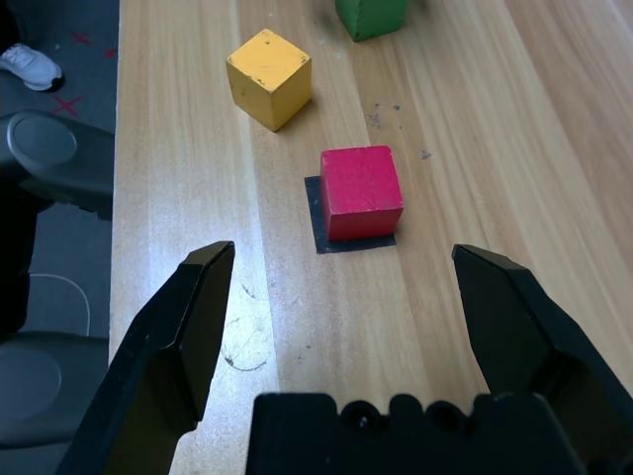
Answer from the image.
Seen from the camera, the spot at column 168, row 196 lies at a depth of 25cm.
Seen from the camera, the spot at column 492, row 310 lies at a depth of 10cm.
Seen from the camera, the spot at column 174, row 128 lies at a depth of 27cm.
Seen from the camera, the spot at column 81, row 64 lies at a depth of 126cm.
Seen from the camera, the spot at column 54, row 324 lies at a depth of 99cm.
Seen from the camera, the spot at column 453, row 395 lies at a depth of 21cm.
